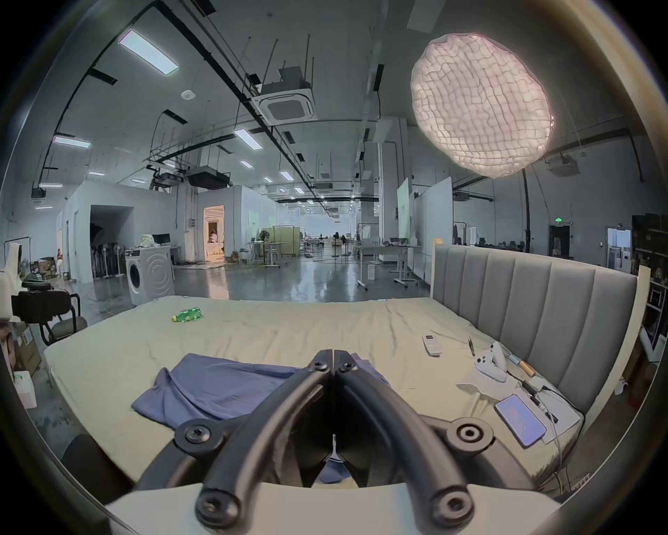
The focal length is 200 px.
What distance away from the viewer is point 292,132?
6324 millimetres

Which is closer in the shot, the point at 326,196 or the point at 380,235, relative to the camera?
the point at 380,235

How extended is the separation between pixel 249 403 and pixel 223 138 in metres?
5.893

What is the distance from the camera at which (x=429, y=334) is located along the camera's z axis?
2.396 feet

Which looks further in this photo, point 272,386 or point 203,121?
point 203,121

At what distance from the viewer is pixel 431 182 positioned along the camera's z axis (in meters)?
6.785

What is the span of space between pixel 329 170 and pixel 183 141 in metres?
6.265

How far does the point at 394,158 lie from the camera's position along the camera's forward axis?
222.35 inches

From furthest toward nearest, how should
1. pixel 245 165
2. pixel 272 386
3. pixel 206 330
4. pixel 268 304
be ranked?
pixel 245 165 → pixel 268 304 → pixel 206 330 → pixel 272 386

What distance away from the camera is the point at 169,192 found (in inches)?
218.53

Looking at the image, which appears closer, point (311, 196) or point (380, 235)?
point (380, 235)

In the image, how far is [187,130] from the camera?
460.4 centimetres

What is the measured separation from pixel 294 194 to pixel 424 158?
5.465 m

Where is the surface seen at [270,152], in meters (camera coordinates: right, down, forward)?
(-2.450, -4.406, 6.503)

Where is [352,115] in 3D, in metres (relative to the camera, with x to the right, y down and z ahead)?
(0.609, -5.094, 5.347)

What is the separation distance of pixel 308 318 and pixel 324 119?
7150mm

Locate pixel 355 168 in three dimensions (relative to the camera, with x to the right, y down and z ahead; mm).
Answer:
(885, -4113, 7533)

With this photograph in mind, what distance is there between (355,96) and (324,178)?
12.597 feet

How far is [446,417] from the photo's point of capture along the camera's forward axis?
1.045 ft

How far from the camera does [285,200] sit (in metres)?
7.467

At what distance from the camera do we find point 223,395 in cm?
39.4

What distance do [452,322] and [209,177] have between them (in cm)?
782.5

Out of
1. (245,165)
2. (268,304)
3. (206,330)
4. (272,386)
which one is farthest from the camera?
(245,165)
